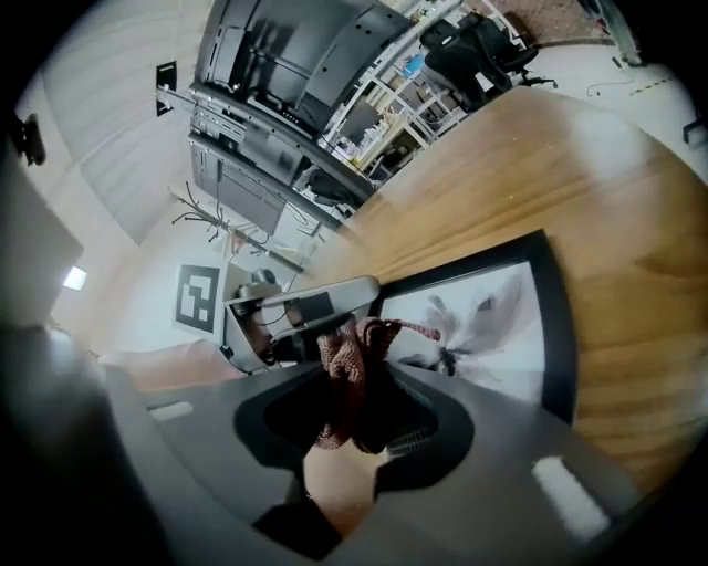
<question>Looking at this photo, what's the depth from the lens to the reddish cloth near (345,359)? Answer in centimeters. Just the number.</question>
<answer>9.0</answer>
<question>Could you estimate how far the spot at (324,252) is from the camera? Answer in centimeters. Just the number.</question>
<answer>65.9</answer>
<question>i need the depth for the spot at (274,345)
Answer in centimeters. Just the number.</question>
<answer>12.8</answer>
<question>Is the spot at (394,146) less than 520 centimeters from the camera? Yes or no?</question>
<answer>yes</answer>
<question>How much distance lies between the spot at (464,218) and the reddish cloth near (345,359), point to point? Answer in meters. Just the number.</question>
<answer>0.163</answer>
